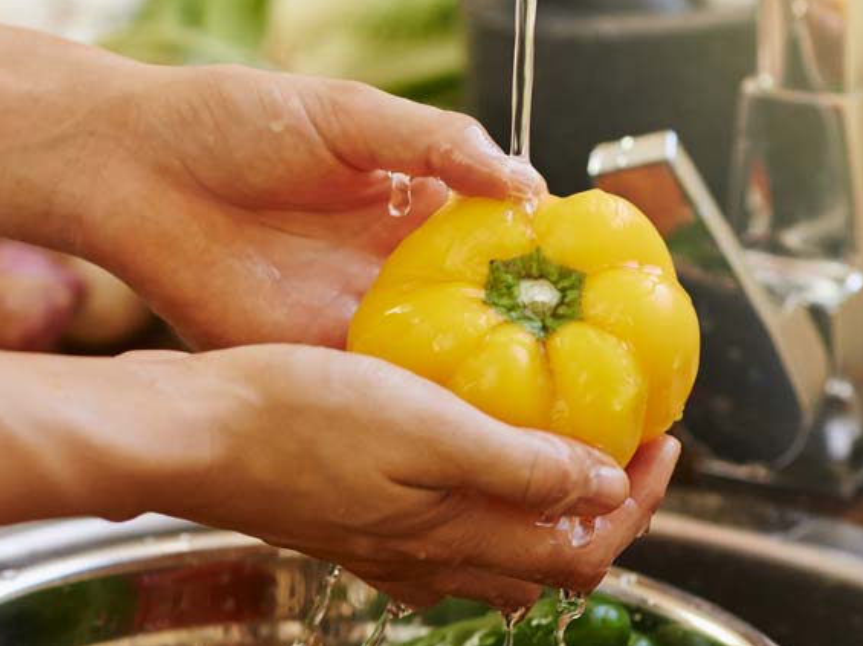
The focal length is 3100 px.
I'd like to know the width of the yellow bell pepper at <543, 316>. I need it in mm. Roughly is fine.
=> 91
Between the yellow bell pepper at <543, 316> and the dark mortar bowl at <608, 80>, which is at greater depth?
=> dark mortar bowl
